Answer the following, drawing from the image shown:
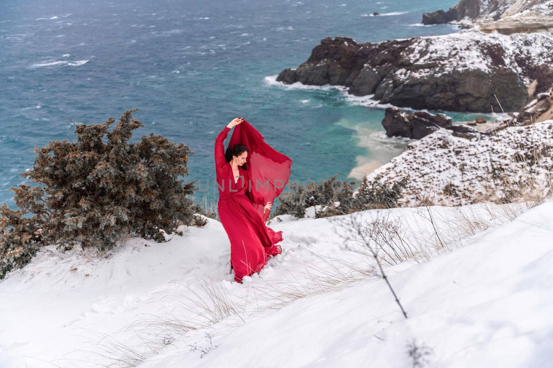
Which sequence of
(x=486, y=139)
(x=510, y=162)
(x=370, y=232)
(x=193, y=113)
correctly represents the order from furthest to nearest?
(x=193, y=113), (x=486, y=139), (x=510, y=162), (x=370, y=232)

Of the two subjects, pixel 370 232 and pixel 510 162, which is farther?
pixel 510 162

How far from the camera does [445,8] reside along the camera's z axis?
58.0m

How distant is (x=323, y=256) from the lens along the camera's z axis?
4.68m

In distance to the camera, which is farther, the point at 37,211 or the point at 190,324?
the point at 37,211

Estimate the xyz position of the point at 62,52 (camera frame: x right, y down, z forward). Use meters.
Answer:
(-27.95, -17.21, 48.50)

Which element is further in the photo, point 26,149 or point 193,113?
point 193,113

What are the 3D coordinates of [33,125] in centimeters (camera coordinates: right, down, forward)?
(-1900, -463, 2912)

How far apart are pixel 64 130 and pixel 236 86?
1594 cm

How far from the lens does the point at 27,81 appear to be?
38.2 meters

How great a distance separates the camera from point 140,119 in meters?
30.3

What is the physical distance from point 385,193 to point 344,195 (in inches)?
34.6

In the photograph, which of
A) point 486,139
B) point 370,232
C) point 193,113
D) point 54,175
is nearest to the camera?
point 370,232

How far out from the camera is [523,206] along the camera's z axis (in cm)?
371

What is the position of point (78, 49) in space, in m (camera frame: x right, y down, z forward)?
(-26.28, -17.88, 49.50)

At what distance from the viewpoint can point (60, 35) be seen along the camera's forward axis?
56.8 meters

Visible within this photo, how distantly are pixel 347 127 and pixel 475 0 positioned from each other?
122 feet

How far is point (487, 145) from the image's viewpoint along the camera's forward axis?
1248cm

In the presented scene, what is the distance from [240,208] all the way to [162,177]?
174 cm

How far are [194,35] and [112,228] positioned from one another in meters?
55.7

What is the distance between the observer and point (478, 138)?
13.4 m

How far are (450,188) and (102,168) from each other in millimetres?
9365

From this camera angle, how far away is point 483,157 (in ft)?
38.7
